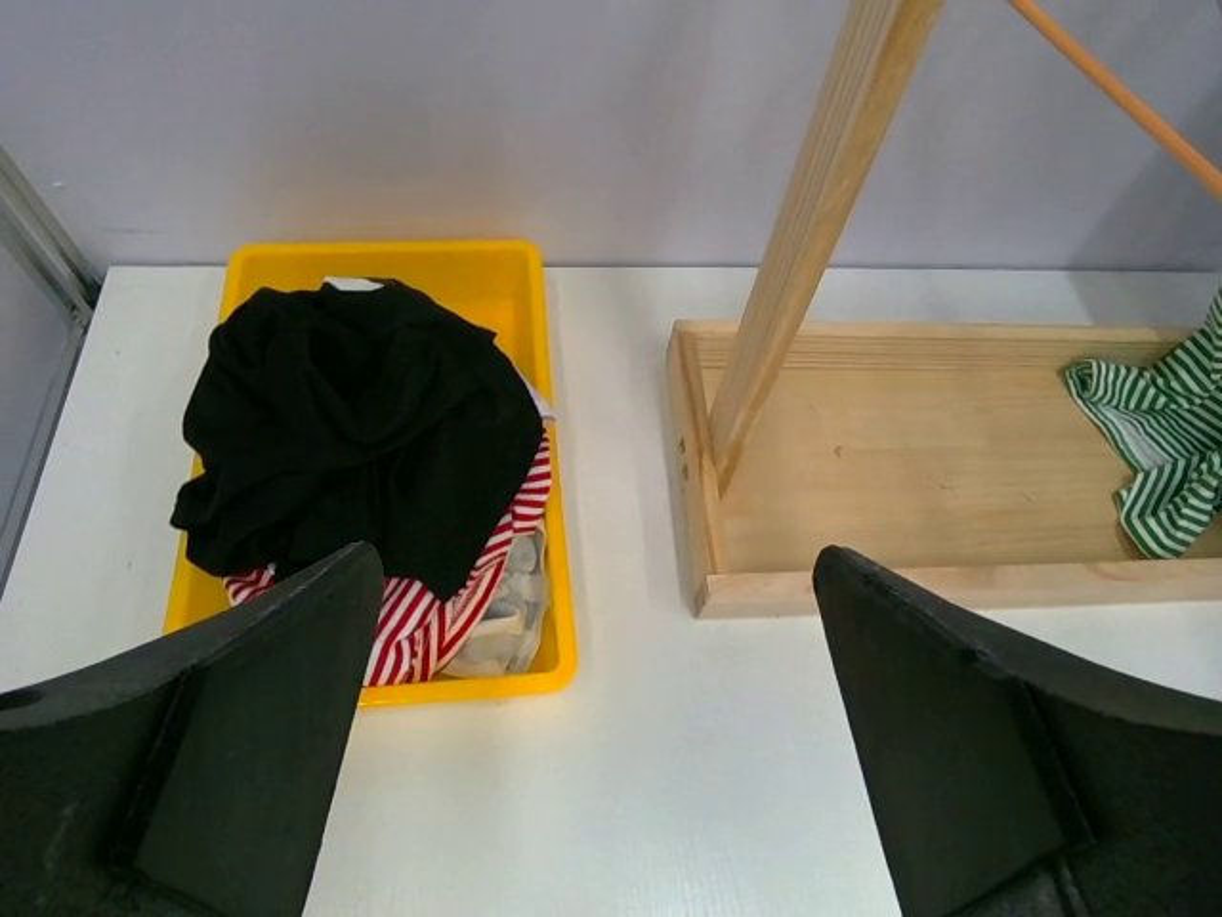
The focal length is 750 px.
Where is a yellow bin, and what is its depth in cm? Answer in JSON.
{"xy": [489, 281], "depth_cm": 64.3}
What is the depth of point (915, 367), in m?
0.658
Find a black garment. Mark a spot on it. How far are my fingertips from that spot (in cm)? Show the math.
Where the fingertips would meet: pixel (604, 562), depth: about 14.9 cm
Black garment: pixel (350, 419), depth: about 38.7 cm
Ahead = object depth - fingertip depth = 38.7 - 14.9 = 23.8 cm
Right of the fingertips: about -13.5 cm
Down from the fingertips: about -4.3 cm
Distance = sqrt(ahead^2 + right^2 + down^2) = sqrt(23.8^2 + (-13.5)^2 + (-4.3)^2) = 27.7 cm
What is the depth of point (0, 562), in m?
0.532
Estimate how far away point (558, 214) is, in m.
0.637
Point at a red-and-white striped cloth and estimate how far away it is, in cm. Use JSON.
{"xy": [422, 629], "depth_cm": 45.1}
